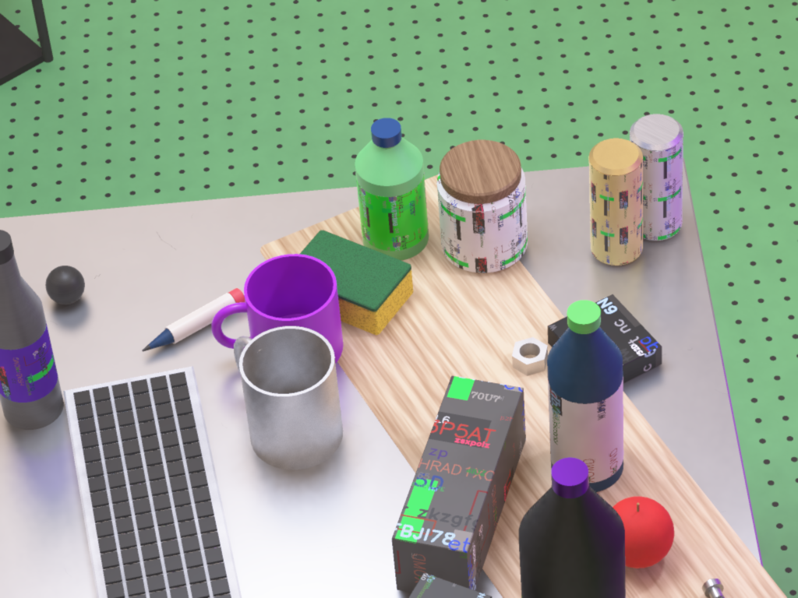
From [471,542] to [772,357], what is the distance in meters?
1.16

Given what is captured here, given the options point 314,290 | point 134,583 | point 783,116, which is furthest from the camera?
point 783,116

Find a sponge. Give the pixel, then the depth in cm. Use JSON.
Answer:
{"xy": [363, 280], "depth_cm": 284.5}

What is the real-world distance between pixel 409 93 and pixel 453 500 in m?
1.51

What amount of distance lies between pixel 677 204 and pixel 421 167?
10.38 inches

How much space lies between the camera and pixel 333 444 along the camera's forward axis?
2.73 meters

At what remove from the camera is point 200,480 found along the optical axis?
8.883 ft

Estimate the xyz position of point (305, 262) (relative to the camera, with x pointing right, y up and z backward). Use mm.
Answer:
(-93, 36, -2813)

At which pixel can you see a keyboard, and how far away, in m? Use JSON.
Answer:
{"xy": [150, 489], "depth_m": 2.703}

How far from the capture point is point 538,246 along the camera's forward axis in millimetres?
2920

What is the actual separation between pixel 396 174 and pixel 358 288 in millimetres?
120

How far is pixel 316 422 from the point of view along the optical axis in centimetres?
269.3

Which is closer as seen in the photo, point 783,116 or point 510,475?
point 510,475

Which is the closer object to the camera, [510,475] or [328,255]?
[510,475]

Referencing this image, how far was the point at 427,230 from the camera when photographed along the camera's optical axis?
292.4 centimetres

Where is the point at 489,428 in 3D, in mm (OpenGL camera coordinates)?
(84, -120, -2651)

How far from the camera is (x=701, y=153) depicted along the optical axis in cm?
390.8

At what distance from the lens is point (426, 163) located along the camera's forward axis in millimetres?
3929

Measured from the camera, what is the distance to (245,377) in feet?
8.78
